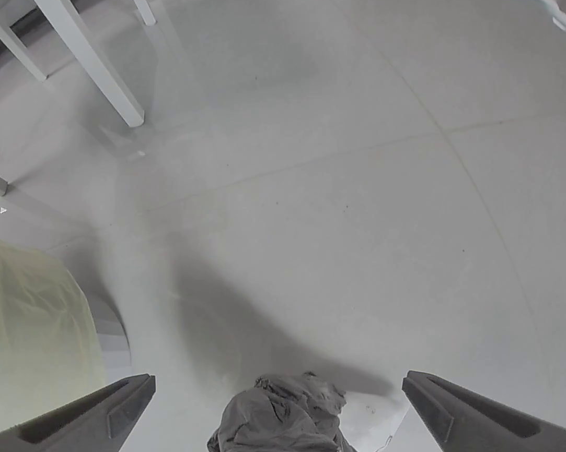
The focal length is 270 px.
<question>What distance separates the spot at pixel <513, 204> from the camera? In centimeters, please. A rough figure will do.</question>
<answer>21 centimeters.</answer>
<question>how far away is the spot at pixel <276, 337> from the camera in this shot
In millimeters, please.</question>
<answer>228 millimeters.</answer>
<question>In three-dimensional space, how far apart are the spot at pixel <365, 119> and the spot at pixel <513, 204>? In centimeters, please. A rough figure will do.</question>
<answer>17 centimeters.</answer>
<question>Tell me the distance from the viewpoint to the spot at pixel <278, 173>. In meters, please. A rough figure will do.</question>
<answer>0.26 meters.</answer>
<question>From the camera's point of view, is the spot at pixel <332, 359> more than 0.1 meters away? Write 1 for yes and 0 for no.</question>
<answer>1</answer>
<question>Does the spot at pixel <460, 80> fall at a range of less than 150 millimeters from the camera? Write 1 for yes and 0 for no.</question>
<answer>0</answer>
